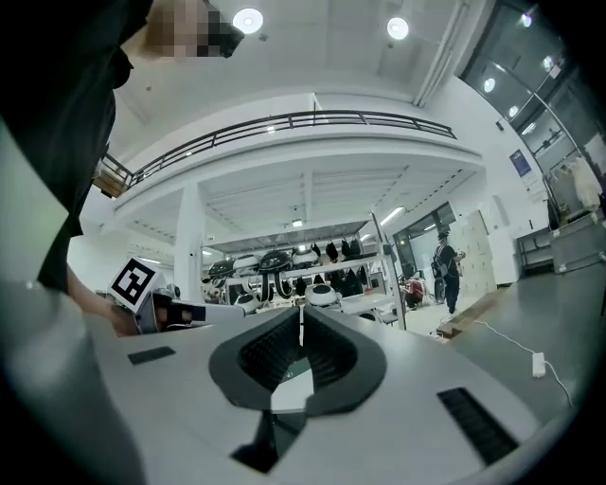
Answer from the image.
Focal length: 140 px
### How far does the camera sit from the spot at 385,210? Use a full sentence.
The camera sees the spot at 385,210 at a depth of 340.8cm.

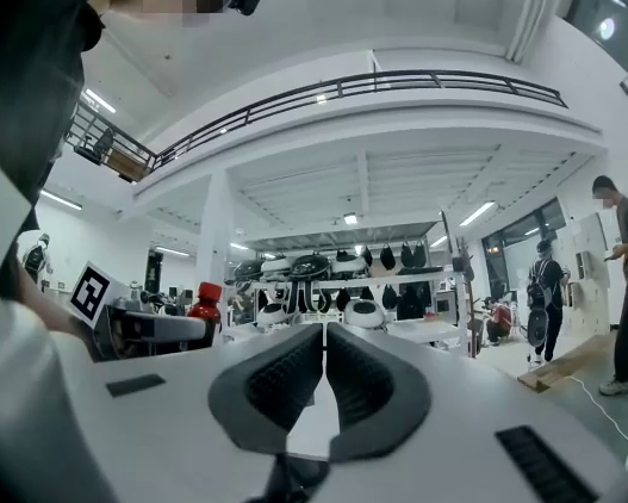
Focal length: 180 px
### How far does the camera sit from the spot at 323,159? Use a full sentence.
The camera sees the spot at 323,159 at a depth of 195.2cm.

